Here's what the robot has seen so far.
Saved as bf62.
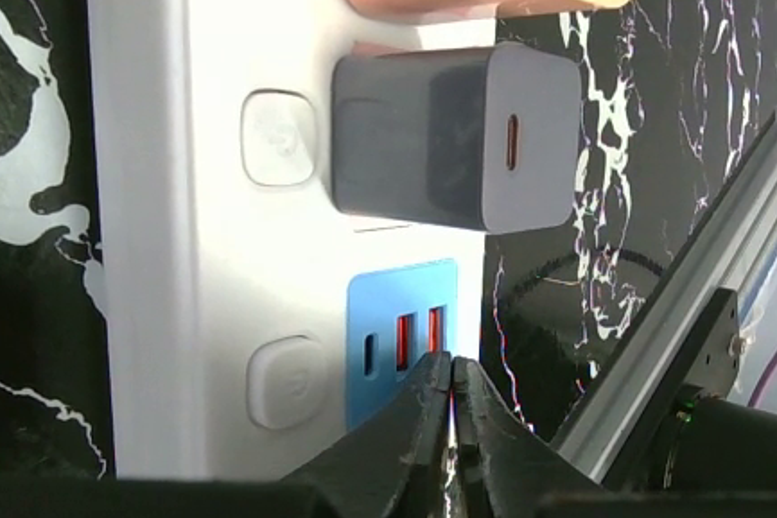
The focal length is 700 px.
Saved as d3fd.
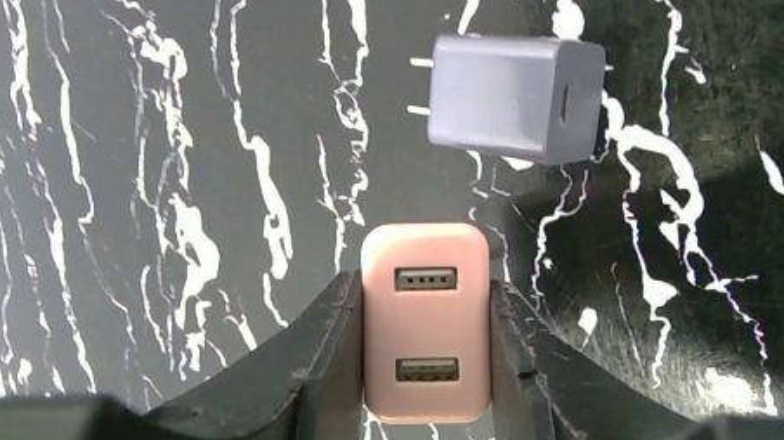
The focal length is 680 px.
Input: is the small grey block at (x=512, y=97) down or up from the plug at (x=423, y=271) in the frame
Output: up
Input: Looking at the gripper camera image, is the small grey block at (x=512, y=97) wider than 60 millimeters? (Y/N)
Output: N
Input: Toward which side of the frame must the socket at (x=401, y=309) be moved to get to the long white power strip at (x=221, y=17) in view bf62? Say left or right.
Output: left
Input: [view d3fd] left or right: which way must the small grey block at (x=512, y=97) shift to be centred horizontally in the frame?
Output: left
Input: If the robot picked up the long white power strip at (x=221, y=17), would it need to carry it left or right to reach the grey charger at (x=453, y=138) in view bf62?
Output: right
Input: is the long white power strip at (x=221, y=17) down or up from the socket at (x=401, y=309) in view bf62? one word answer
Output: up
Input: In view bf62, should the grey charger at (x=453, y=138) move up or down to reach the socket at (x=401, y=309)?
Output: down
